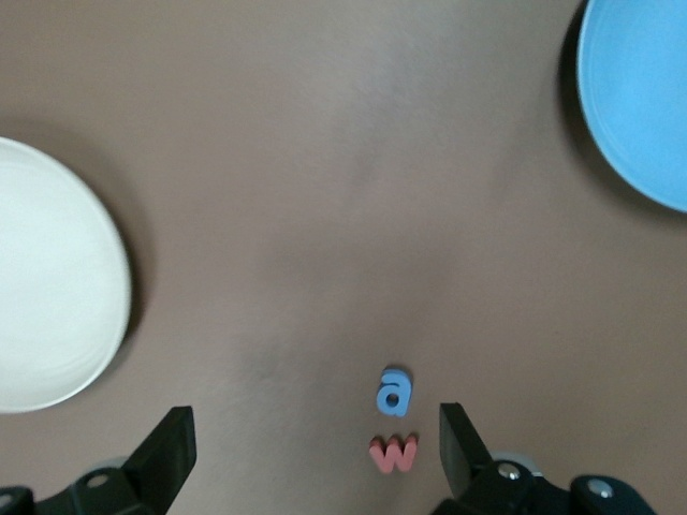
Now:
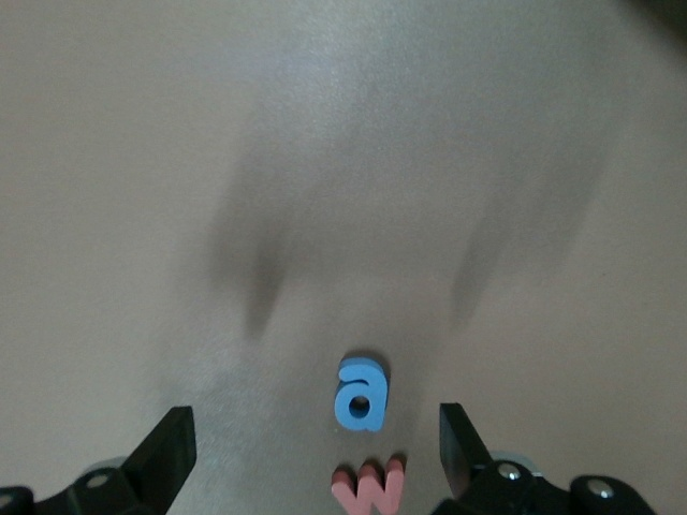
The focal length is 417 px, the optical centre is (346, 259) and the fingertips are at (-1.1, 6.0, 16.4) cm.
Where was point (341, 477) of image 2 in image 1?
[376, 444]
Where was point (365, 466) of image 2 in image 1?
[392, 438]
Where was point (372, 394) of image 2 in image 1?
[401, 393]
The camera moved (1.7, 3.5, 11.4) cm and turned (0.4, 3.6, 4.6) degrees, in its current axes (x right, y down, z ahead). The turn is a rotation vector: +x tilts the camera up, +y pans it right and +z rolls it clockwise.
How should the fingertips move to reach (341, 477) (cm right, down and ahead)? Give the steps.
In image 1: (376, 444)
Lens distortion: small
Corrected for the turn = (376, 444) rotated by (-0.4, -3.6, -4.6) degrees = (365, 445)
Disparity in y = 445 − 477 = -32 px
Pixels from centre = 445 − 259 = 186 px
Depth = (focal length × move down − pixels from centre × move ahead) / disparity = (417 × 3.5 − 186 × 11.4) / (-32) = (1459.5 − 2120.4) / (-32) = -660.9 / (-32) = 20.7 cm
Right of the camera = (x − centre x) × depth / focal length = (341 − 346) × 20.7 / 417 = -0.2 cm
Down from the camera = (y − centre y) × depth / focal length = (477 − 259) × 20.7 / 417 = 10.8 cm
From the fingertips = (right, down, depth) − fingertips = (-0.2, 10.8, 20.7) − (-1.1, 6.0, 16.4) = (0.9, 4.8, 4.3) cm
Is that point where the fingertips would close? no
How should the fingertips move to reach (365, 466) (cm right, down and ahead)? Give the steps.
In image 1: (392, 438)
Lens distortion: small
Corrected for the turn = (392, 438) rotated by (-0.4, -3.6, -4.6) degrees = (380, 437)
Disparity in y = 437 − 466 = -29 px
Pixels from centre = 437 − 259 = 178 px
Depth = (focal length × move down − pixels from centre × move ahead) / disparity = (417 × 3.5 − 178 × 11.4) / (-29) = (1459.5 − 2029.2) / (-29) = -569.7 / (-29) = 19.6 cm
Right of the camera = (x − centre x) × depth / focal length = (365 − 346) × 19.6 / 417 = 0.9 cm
Down from the camera = (y − centre y) × depth / focal length = (466 − 259) × 19.6 / 417 = 9.7 cm
From the fingertips = (right, down, depth) − fingertips = (0.9, 9.7, 19.6) − (-1.1, 6.0, 16.4) = (2.0, 3.7, 3.2) cm
Is that point where the fingertips would close? no
